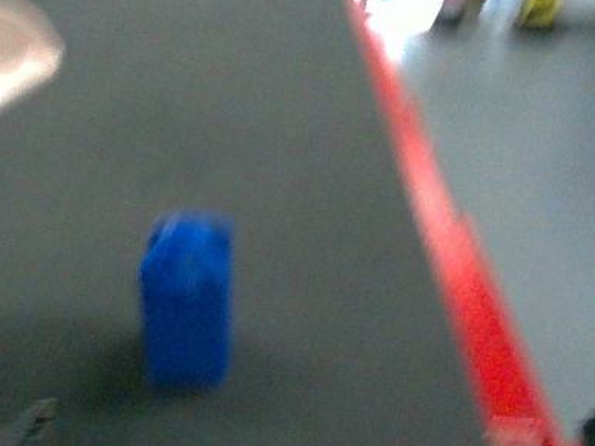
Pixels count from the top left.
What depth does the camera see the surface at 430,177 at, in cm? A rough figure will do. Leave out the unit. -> 60
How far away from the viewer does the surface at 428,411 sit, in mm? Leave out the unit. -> 346
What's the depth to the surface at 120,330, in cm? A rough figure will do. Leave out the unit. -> 37
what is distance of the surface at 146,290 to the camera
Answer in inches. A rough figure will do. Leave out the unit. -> 12
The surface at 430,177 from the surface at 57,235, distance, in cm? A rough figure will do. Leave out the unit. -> 34
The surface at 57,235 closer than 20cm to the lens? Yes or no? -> no
